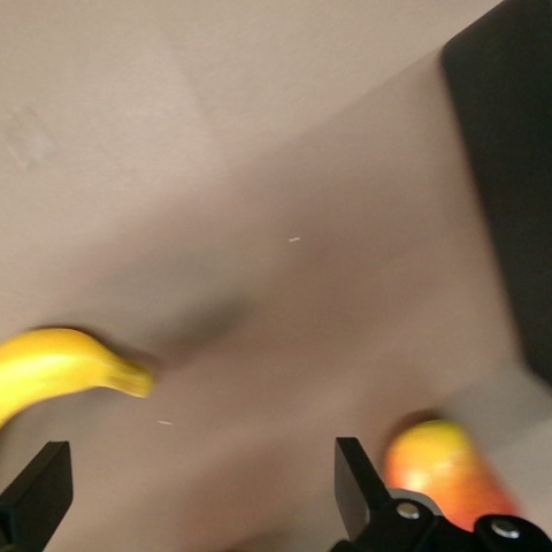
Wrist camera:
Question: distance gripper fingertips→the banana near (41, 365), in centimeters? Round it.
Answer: 12 centimeters

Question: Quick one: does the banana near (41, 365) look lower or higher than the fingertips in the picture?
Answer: higher

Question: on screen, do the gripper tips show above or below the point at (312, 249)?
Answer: below

